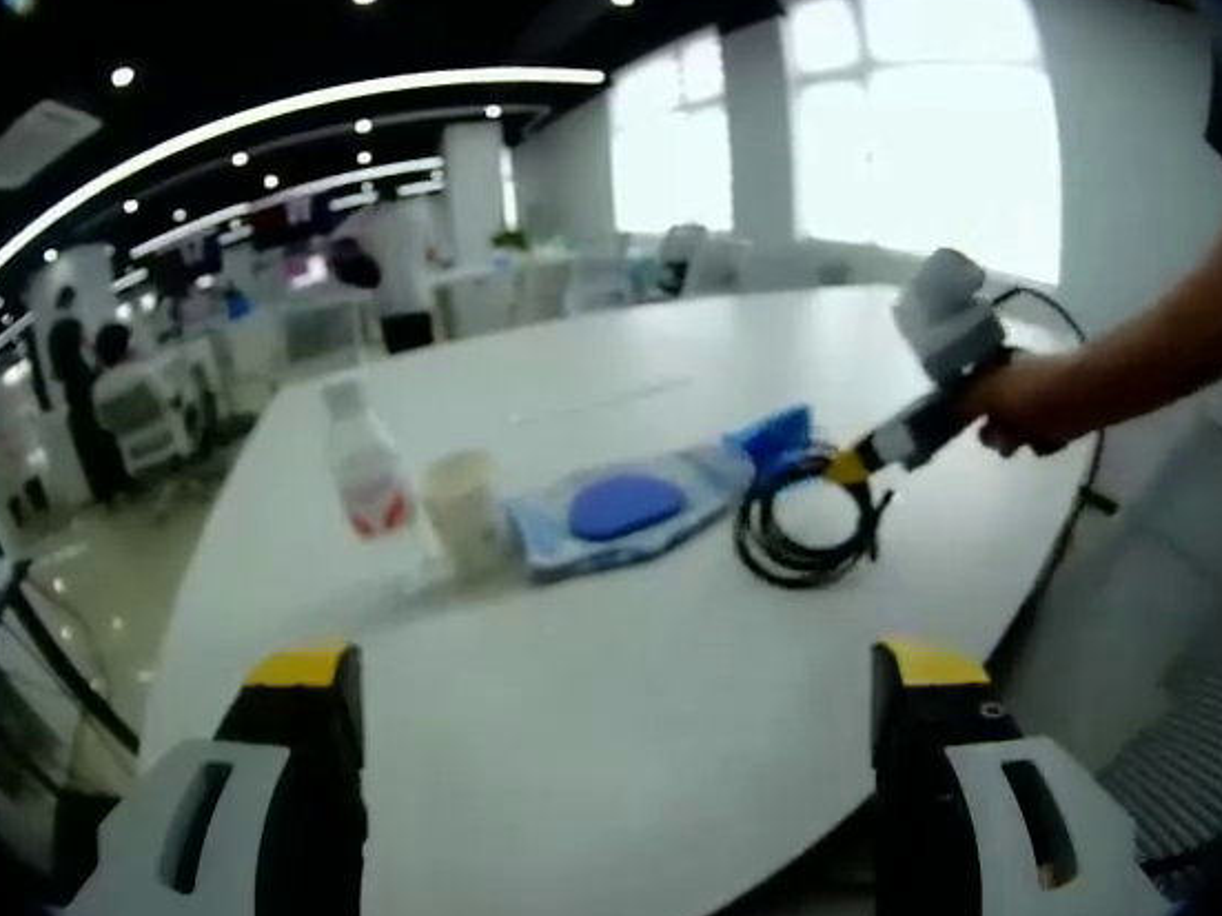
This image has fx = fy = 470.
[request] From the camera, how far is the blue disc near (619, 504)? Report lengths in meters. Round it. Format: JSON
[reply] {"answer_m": 0.42}
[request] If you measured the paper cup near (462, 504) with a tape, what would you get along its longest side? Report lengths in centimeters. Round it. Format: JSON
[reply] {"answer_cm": 10}
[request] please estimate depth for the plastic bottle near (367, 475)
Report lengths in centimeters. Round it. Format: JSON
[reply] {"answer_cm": 29}
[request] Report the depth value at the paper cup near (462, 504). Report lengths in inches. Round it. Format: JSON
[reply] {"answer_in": 13}
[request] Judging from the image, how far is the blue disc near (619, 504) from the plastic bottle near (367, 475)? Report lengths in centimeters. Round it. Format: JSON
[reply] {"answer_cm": 22}
